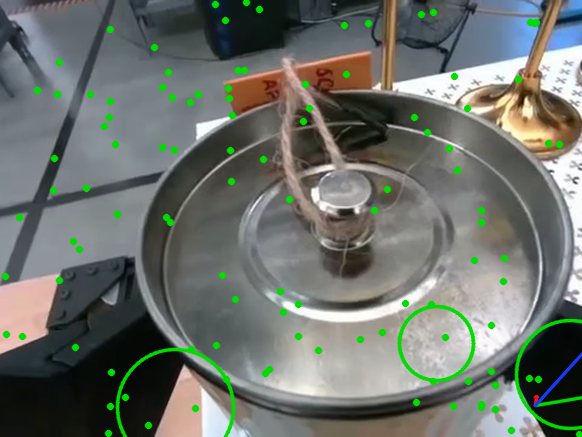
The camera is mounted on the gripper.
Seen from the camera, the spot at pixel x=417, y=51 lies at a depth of two hundred forty-one centimetres.
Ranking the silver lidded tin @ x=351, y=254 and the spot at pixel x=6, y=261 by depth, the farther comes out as the spot at pixel x=6, y=261.
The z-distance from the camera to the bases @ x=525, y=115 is twenty centimetres.
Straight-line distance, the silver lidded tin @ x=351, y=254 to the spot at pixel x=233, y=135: five centimetres.
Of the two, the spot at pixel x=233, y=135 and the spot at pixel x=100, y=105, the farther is the spot at pixel x=100, y=105.
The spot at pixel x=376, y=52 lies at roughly two hundred forty-eight centimetres from the camera.
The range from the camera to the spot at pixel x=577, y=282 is fifteen centimetres.
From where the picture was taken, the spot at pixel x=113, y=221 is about one hundred seventy-two centimetres away.
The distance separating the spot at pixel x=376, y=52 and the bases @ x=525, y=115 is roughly two hundred fifty-three centimetres.
